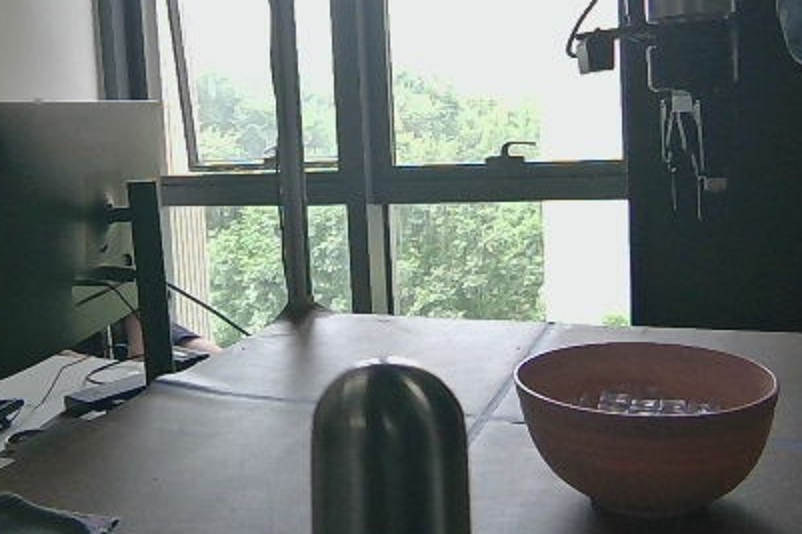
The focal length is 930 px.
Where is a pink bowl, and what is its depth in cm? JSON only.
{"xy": [655, 429], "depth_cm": 64.5}
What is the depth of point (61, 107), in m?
1.219
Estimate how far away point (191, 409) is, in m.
1.026
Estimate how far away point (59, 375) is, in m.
1.532
